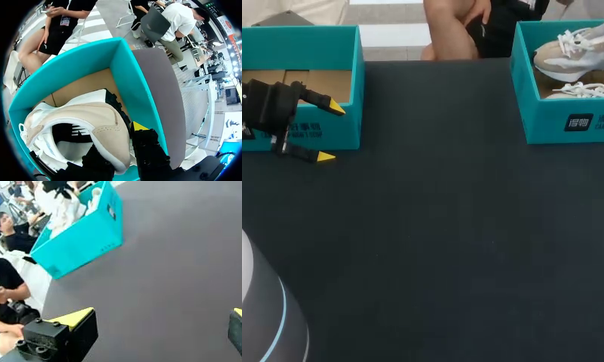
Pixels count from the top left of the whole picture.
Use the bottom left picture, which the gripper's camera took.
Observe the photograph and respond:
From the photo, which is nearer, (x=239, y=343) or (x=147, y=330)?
(x=239, y=343)

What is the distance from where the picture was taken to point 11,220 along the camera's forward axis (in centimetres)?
179.1

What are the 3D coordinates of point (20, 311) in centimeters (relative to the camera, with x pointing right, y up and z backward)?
(-67.5, -28.1, -109.4)

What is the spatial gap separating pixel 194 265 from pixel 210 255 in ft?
0.131

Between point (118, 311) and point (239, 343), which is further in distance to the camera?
point (118, 311)

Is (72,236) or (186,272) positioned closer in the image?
(186,272)

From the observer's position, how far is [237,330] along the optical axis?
8.6cm

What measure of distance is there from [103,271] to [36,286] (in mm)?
2635

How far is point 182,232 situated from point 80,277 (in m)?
0.339

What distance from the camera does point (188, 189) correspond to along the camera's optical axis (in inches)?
22.71

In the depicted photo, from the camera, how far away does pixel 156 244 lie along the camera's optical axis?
1.586 ft

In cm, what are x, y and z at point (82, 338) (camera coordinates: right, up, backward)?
(-2.3, -3.7, -9.8)

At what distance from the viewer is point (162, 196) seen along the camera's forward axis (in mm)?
642

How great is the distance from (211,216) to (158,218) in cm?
18.0

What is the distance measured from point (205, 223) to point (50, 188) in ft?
1.983

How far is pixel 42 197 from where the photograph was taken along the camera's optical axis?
164.1 centimetres

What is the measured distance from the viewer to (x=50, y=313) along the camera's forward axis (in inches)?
22.08

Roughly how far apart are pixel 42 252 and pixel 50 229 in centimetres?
20.1

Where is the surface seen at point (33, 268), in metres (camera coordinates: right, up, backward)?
(-1.743, -0.010, -3.427)

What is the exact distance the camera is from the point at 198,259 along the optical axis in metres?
0.367

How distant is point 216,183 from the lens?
507 millimetres

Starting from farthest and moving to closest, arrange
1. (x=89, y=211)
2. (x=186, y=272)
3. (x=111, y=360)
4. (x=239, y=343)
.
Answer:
(x=89, y=211) → (x=186, y=272) → (x=111, y=360) → (x=239, y=343)

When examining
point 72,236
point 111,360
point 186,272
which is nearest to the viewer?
point 111,360
